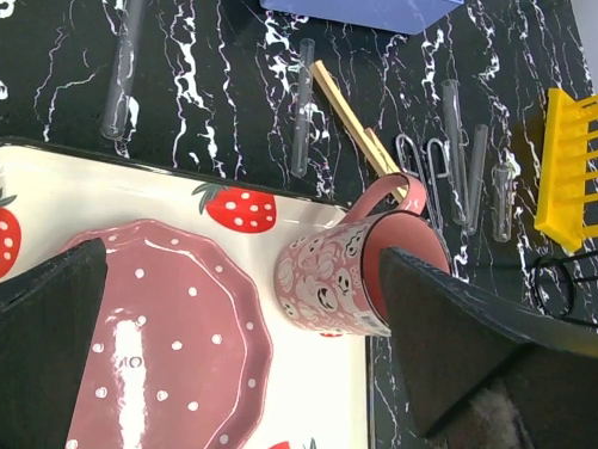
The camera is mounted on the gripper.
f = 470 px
Distance from the fingertips to the strawberry-print tray @ (59, 194): 0.235 m.
Relative to the gripper, the pink plate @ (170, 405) is on the left.
Depth-wise, along the approach, the pink plate lies in front of the fingers by 0.018 m.
